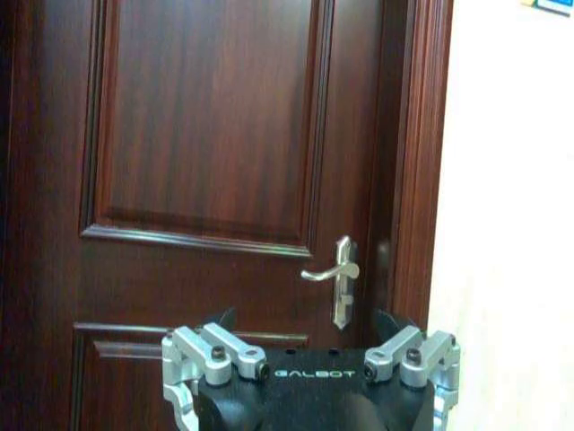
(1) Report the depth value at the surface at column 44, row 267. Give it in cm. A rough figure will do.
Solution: 51
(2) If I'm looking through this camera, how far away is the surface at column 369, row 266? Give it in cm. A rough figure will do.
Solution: 58
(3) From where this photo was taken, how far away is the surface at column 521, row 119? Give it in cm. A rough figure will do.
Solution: 56
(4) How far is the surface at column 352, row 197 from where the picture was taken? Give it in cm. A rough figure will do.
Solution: 60
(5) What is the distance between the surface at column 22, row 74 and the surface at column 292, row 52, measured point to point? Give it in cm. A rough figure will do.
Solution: 48
